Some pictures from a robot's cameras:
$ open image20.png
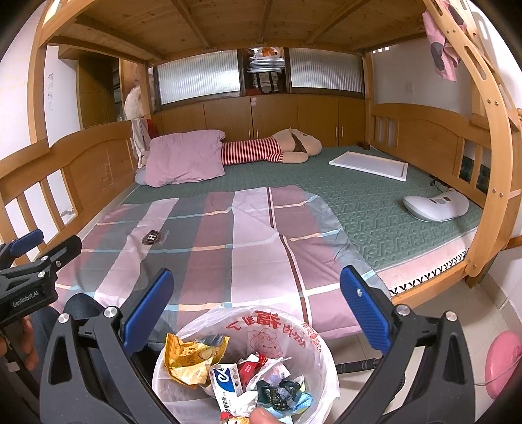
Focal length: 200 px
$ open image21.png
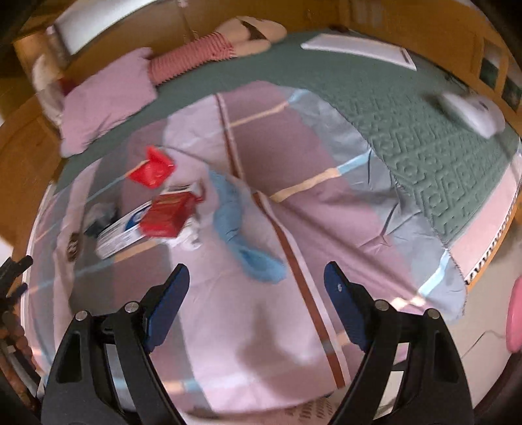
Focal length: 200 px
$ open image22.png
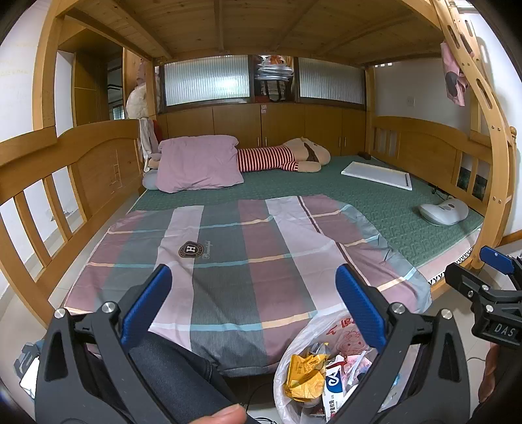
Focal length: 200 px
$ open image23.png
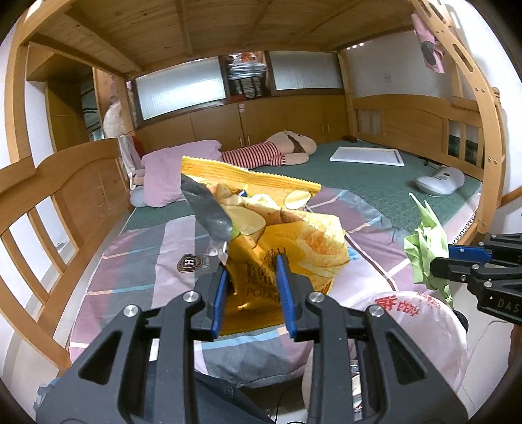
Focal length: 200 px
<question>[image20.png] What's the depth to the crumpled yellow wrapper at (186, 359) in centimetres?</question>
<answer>The depth is 25.3cm.</answer>
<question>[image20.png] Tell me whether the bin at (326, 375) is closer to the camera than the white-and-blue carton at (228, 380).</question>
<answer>Yes.</answer>
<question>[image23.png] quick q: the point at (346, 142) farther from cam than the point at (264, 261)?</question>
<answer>Yes.</answer>
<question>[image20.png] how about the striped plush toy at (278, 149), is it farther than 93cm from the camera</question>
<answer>Yes.</answer>
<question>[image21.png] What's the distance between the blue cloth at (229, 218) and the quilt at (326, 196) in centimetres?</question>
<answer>Best guess: 12.4cm.</answer>
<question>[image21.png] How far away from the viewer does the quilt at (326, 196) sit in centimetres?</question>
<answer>About 24.5cm from the camera.</answer>
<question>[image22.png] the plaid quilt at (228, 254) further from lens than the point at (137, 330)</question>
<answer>Yes.</answer>
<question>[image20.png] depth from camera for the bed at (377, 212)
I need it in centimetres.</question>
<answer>The depth is 65.6cm.</answer>
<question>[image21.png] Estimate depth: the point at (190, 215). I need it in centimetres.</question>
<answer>Its depth is about 25.0cm.</answer>
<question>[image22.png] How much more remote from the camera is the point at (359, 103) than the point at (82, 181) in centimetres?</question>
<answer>Close to 101.8cm.</answer>
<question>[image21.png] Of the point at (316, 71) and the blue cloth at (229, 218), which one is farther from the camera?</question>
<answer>That's the point at (316, 71).</answer>
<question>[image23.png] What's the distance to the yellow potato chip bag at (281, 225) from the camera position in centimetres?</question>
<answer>I'd estimate 11.4cm.</answer>
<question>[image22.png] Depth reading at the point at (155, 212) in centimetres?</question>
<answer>I'd say 82.7cm.</answer>
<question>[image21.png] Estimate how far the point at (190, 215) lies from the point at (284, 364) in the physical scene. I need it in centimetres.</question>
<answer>Around 20.9cm, point to point.</answer>
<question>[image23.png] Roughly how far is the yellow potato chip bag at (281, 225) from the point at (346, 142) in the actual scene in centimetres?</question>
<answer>Just about 181.3cm.</answer>
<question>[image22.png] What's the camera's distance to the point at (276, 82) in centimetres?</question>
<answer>It's about 154.4cm away.</answer>
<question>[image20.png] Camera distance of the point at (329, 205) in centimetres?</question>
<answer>That's 72.9cm.</answer>
